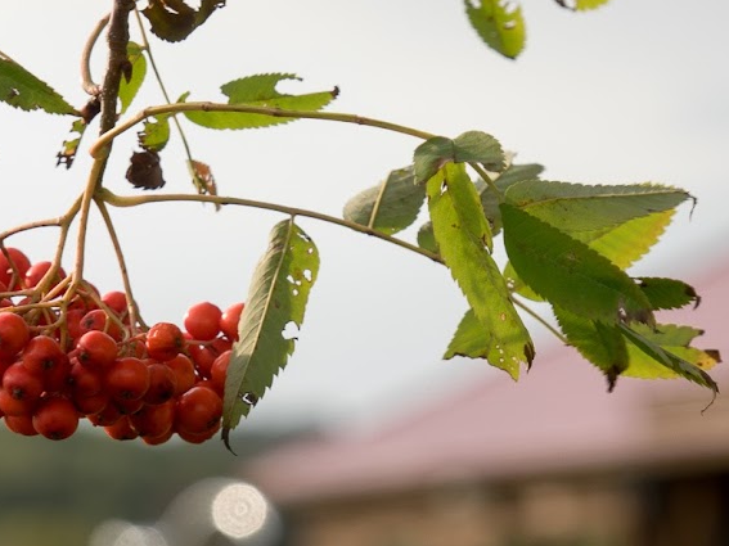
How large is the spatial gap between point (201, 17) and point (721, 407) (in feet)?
64.2

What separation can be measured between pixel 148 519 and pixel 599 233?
2917 inches

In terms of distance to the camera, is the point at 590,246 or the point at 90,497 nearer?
the point at 590,246

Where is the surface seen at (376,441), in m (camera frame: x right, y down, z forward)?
(0.14, 1.94, 31.35)

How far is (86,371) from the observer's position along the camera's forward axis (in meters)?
2.08

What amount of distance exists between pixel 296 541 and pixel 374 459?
117 inches

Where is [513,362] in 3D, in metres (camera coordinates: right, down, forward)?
(0.11, 0.07, 2.05)

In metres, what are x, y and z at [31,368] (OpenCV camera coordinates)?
(-0.25, 0.07, 2.06)

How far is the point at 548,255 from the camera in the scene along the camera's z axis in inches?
78.3

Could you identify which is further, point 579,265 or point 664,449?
point 664,449

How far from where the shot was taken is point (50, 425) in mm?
2074

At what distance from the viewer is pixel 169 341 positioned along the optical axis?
215cm

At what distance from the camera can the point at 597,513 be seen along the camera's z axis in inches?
1062

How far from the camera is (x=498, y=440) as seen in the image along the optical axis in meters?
28.9

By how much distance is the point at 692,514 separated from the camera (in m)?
26.6

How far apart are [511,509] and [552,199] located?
26465mm

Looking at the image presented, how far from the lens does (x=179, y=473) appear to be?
76919 millimetres

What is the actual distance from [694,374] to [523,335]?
6.3 inches

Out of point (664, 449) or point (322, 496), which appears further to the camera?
point (322, 496)

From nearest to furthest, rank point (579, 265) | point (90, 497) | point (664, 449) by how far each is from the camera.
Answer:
point (579, 265) < point (664, 449) < point (90, 497)

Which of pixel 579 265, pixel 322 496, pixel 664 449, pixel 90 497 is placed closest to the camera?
pixel 579 265

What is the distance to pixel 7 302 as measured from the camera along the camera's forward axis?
214 cm

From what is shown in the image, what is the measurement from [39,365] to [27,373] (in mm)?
11
